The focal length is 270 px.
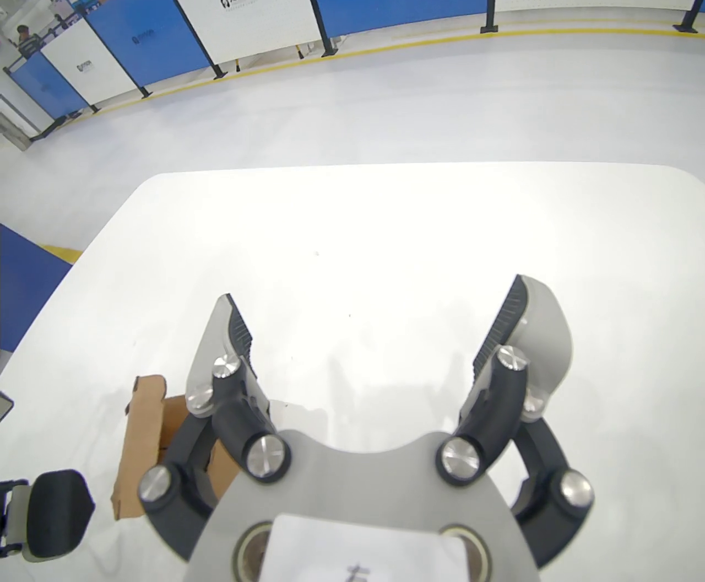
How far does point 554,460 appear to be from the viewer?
0.072 metres

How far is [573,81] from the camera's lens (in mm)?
1552

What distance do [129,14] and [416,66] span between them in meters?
3.456

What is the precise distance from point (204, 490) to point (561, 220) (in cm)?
39.0

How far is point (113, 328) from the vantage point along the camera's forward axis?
1.215 feet

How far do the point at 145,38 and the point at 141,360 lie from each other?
457.4 centimetres

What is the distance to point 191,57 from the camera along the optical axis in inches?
118.90

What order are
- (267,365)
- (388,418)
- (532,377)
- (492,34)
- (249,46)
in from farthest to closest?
(249,46), (492,34), (267,365), (388,418), (532,377)

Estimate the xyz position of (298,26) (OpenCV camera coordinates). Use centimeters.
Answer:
(-65.9, -263.6, 259.7)

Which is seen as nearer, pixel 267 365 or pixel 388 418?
pixel 388 418

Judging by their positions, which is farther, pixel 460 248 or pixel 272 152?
pixel 272 152

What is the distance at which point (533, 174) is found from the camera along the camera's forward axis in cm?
35.1

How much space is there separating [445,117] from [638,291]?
1.722 meters

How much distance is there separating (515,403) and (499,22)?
327.1cm

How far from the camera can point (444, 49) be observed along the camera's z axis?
2.117 m

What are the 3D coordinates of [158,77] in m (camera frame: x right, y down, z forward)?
(-2.736, -2.728, 3.274)

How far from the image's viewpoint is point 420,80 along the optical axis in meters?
1.922

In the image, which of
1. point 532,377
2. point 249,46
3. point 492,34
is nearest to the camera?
point 532,377

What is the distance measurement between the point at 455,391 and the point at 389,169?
1.080ft

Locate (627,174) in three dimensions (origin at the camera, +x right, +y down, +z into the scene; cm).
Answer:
(33.8, -13.6, 32.3)

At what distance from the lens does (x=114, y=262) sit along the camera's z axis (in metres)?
0.454

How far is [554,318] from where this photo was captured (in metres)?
0.080

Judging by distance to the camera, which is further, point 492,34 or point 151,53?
point 151,53
